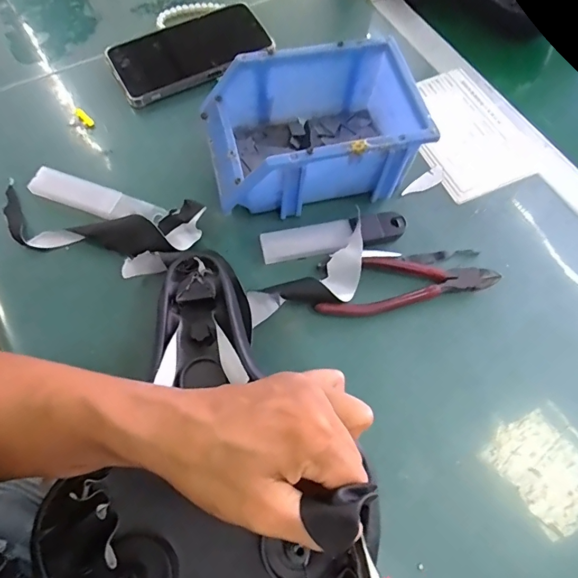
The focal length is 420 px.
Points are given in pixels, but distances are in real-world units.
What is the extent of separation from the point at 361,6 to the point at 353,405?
54.7 cm

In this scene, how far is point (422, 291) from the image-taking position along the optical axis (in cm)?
35.2

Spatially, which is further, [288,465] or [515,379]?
[515,379]

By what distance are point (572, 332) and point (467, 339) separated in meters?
0.085

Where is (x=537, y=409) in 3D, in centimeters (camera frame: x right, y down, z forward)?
(19.5, 9.4, 32.7)

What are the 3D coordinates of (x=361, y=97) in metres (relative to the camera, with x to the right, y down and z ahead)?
(0.073, -0.194, 0.423)

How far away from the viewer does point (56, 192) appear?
0.366 metres

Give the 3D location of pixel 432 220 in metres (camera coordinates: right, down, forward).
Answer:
(0.134, -0.064, 0.390)

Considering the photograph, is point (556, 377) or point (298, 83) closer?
point (556, 377)

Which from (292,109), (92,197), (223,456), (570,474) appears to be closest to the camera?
(223,456)

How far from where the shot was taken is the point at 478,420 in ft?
1.073

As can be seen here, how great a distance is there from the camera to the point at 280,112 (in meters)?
0.413

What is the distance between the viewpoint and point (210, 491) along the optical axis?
7.15 inches

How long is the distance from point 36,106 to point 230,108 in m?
0.203

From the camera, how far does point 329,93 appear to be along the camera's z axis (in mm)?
408

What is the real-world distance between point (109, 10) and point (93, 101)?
156 millimetres

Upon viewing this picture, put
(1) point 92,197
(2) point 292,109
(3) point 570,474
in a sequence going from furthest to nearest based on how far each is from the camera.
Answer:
(2) point 292,109
(1) point 92,197
(3) point 570,474

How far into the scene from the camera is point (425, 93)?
454 mm

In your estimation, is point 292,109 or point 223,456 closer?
point 223,456

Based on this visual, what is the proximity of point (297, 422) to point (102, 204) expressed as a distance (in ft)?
0.906

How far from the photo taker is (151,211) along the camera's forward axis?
0.370 m

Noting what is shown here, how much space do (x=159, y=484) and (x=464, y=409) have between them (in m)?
0.232

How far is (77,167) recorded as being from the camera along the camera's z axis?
40.1cm
